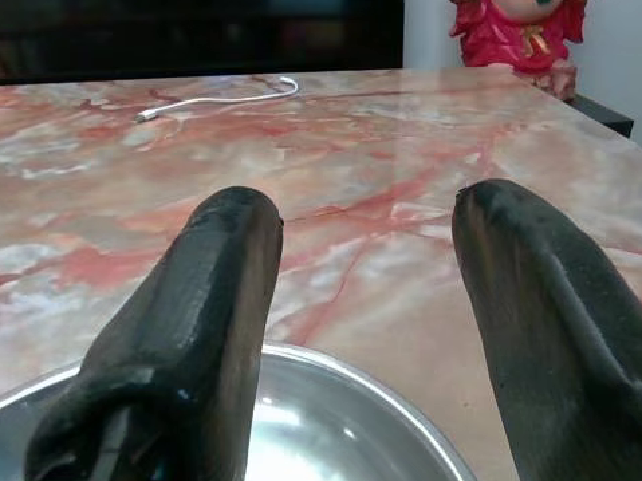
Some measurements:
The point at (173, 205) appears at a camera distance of 40.7 cm.
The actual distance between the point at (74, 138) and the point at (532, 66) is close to 93.0 cm.
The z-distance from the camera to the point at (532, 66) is 111.4 cm.
